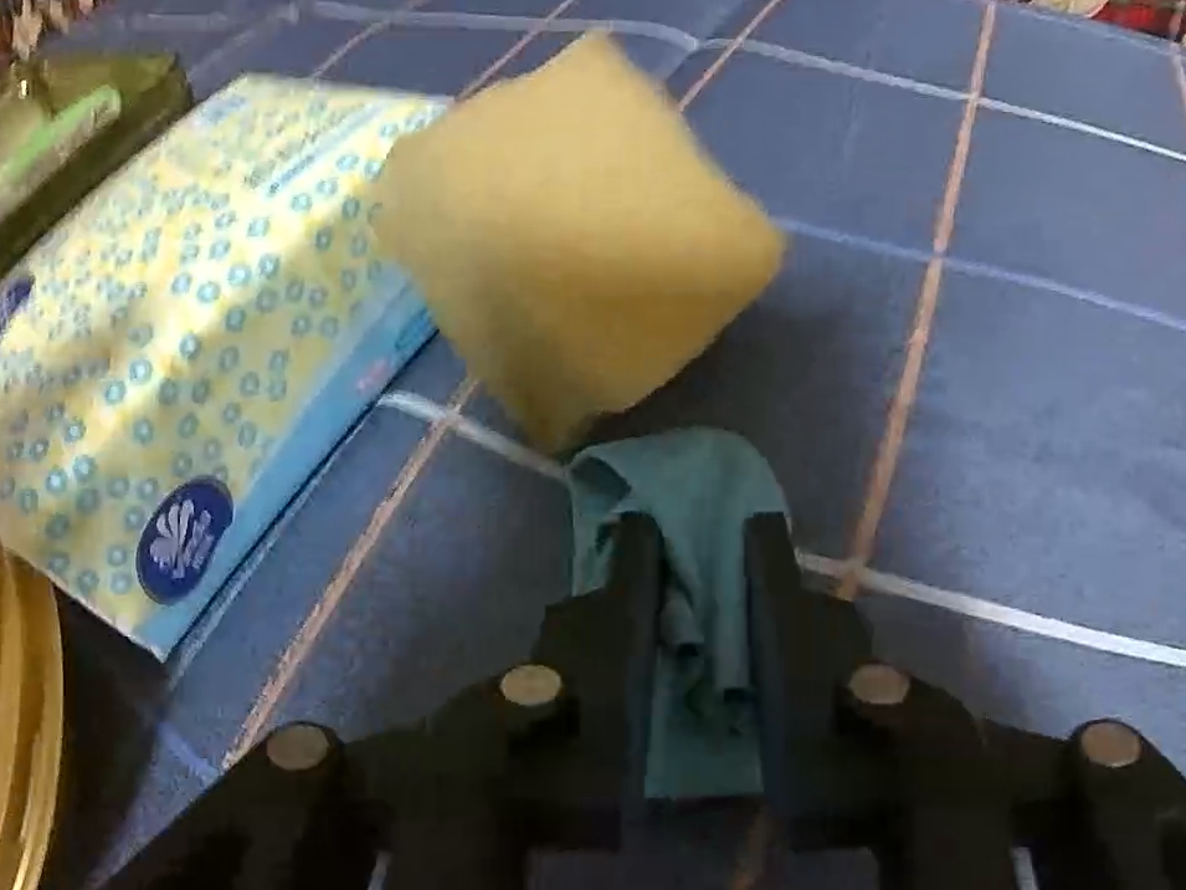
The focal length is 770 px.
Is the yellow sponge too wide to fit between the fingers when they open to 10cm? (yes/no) no
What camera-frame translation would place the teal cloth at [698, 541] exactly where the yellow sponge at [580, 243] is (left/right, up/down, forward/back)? left: 2.0cm; up: 4.7cm; forward: 1.8cm
